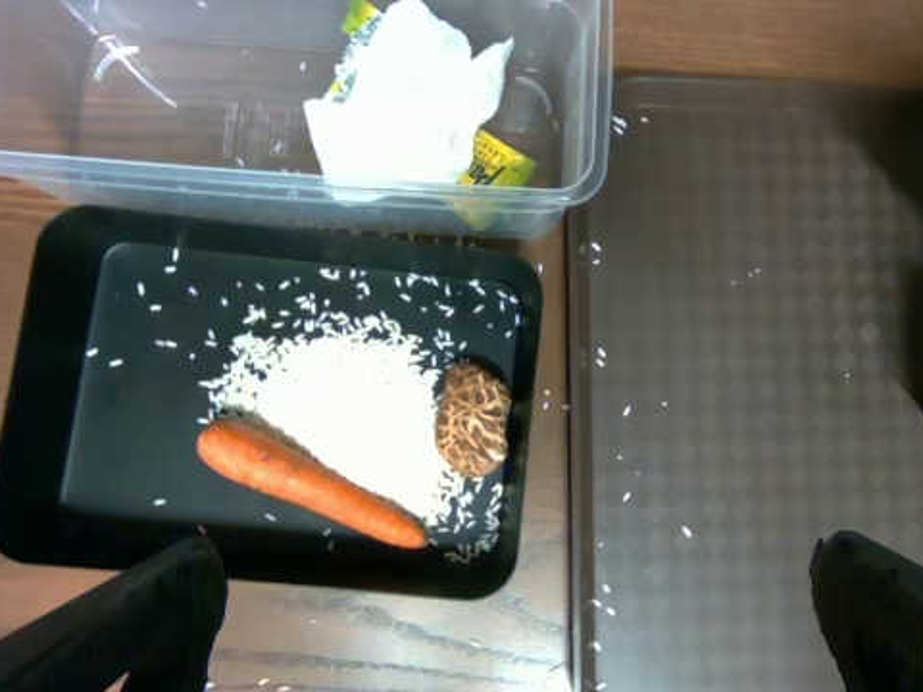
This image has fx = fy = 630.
Measured from the camera, the white tissue is 34.2 centimeters away.
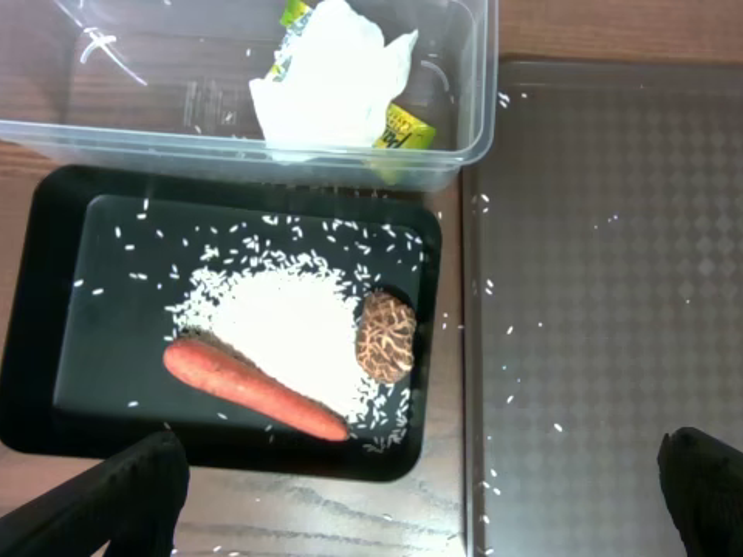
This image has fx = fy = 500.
Measured from the camera, the white tissue is 34.1 centimeters away.
